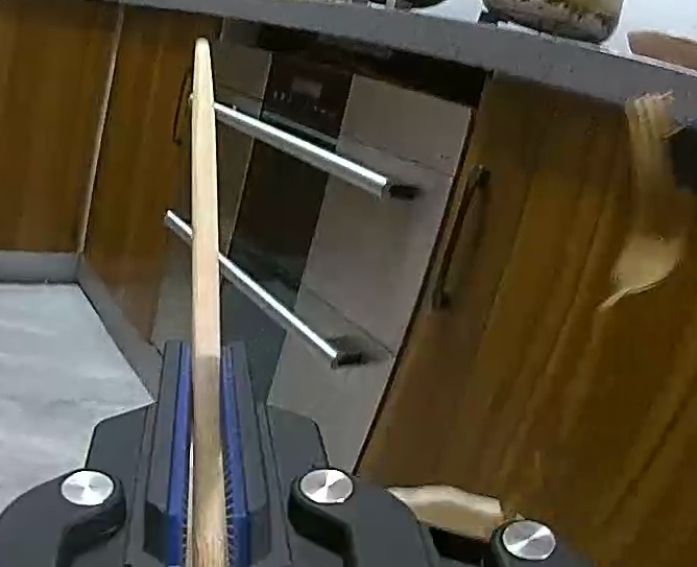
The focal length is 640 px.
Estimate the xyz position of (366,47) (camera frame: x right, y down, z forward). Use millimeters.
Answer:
(31, -294, 775)

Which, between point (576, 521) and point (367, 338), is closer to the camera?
point (576, 521)

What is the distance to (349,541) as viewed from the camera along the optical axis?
0.247 ft

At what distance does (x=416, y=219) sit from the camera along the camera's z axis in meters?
0.71

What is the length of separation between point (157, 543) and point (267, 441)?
0.087ft

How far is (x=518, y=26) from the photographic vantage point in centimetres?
87.9

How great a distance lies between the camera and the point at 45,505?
0.07 m

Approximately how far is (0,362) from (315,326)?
739 mm

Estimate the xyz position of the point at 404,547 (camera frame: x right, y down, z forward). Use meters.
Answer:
(0.008, 0.032, 0.074)

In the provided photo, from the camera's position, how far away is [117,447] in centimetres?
9.1

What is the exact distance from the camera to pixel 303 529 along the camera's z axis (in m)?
0.08

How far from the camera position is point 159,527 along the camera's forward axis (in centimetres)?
7.6

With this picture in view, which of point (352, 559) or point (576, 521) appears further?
point (576, 521)

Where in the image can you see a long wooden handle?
(203, 193)

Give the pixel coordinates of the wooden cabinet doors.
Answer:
(574,319)

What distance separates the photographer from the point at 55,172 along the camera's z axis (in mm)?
1413

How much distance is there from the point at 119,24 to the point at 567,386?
50.38 inches

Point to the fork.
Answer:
(642,214)

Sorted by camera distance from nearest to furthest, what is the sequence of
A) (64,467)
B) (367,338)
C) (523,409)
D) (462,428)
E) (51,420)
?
(523,409) → (462,428) → (367,338) → (64,467) → (51,420)

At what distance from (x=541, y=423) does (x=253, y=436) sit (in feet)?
1.78
